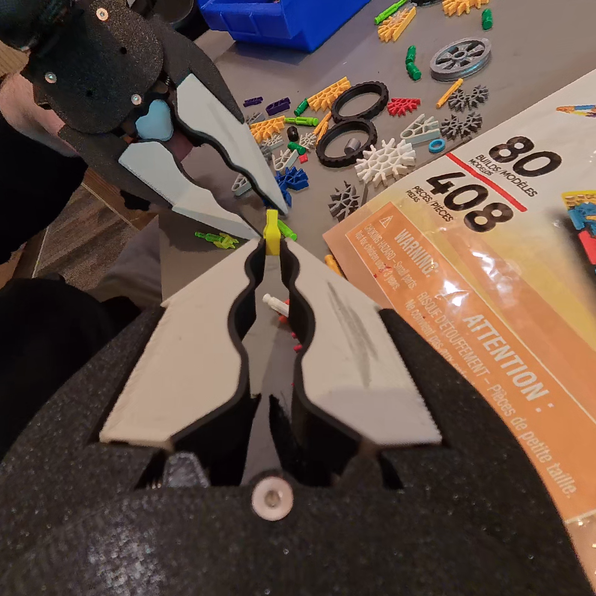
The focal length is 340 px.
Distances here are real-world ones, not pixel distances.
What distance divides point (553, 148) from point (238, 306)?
18.0cm

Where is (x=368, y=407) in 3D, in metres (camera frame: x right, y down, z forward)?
(0.014, 0.022, 0.072)

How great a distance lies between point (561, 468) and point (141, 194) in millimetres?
226

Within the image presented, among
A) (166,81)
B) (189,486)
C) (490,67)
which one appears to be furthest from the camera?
(490,67)

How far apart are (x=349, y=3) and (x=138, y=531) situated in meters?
0.442

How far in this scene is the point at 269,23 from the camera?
1.076 feet

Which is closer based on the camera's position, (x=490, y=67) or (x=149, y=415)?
(x=149, y=415)

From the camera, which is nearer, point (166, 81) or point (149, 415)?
point (149, 415)

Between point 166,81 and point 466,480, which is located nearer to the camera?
point 466,480

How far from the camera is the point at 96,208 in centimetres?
210.2

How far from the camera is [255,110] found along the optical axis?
0.338m

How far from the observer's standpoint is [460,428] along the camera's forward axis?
0.070 metres

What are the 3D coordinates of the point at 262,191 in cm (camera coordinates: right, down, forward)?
(-2.4, -7.0, 22.1)

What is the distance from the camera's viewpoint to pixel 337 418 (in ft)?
0.228

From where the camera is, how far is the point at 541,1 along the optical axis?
0.243 metres

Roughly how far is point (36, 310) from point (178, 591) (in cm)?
27.2

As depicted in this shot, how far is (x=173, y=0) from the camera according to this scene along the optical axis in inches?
15.88

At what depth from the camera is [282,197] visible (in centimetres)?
23.1

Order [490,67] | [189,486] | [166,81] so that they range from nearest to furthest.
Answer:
[189,486], [166,81], [490,67]

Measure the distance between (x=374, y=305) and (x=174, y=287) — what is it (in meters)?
0.196

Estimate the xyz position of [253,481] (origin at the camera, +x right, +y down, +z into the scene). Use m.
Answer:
(-0.022, 0.085, 0.165)

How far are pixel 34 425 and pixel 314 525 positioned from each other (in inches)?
2.13

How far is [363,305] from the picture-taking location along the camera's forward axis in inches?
3.90
